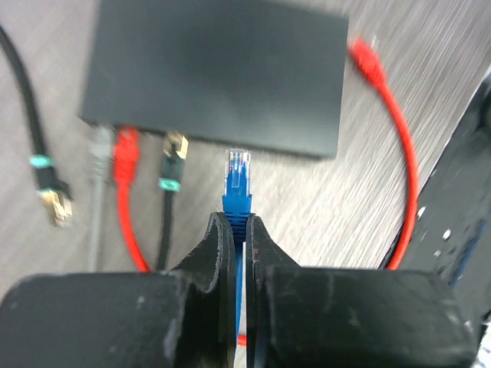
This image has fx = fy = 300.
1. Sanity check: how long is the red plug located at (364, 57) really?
4.0 cm
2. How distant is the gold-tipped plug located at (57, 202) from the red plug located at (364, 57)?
23.2 cm
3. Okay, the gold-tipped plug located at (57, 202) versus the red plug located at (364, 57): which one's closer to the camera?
the gold-tipped plug
